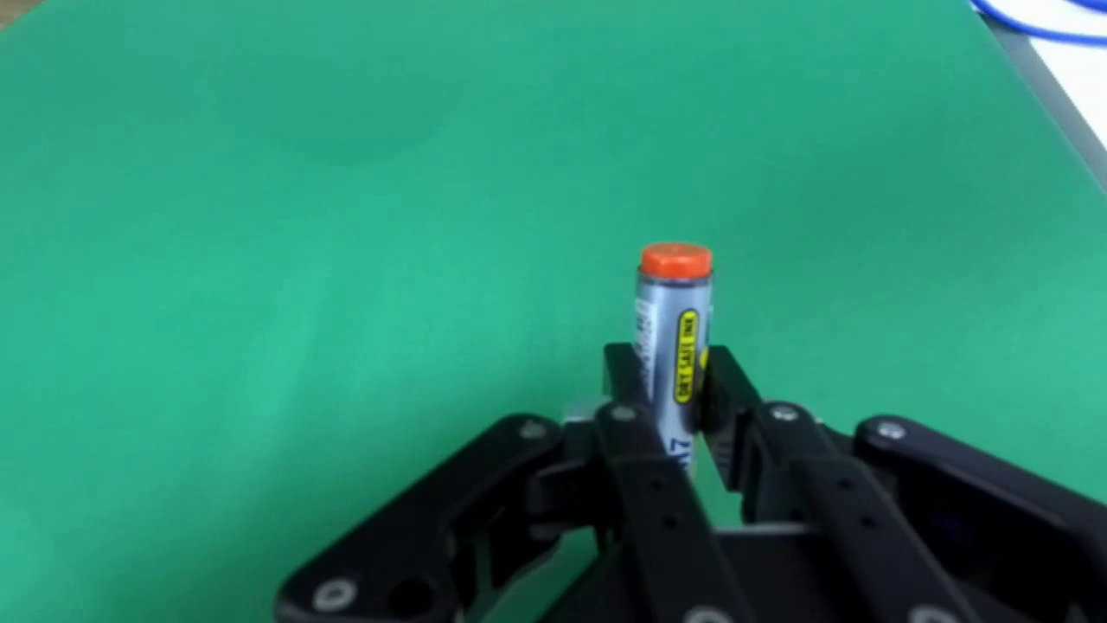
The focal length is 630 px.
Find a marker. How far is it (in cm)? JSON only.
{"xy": [675, 269], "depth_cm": 15.0}
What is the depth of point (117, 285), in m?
0.37
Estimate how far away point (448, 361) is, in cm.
34.2
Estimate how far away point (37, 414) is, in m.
0.36
